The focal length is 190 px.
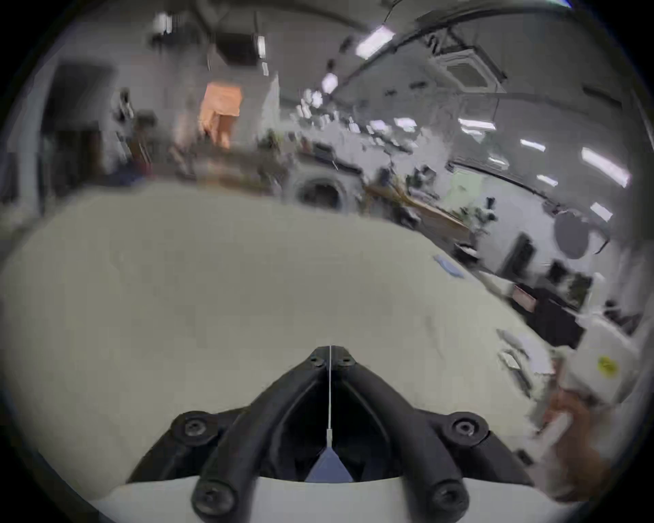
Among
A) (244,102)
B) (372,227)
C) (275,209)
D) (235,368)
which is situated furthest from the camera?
(244,102)

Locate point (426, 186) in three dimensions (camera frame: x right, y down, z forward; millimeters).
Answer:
(2333, -1768, 3966)

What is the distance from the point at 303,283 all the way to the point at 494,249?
17.437 feet

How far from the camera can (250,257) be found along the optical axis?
45.5 centimetres

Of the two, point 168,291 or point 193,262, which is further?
point 193,262

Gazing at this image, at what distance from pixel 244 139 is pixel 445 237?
6508mm

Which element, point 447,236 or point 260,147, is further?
point 447,236

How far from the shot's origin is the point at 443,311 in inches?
19.99

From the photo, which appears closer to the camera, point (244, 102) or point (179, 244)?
point (179, 244)

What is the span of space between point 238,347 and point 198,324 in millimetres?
78

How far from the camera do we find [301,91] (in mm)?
5845

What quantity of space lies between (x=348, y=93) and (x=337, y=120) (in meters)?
1.498

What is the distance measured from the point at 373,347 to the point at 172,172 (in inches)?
171.31

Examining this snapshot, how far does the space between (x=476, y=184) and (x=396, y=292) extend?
17.573 feet

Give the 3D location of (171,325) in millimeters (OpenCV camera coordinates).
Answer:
(-246, 99, 231)

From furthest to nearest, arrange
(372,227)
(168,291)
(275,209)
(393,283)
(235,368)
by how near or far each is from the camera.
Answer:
1. (372,227)
2. (275,209)
3. (393,283)
4. (168,291)
5. (235,368)

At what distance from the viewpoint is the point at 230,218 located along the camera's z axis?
1.974 ft

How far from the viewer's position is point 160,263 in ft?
1.041

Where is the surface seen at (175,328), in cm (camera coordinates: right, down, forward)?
(-23.6, 10.4, 23.1)

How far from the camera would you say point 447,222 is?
6.495 feet

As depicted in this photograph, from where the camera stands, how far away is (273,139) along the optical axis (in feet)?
7.741

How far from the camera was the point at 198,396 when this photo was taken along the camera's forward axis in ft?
0.558

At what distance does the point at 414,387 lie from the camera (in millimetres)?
275
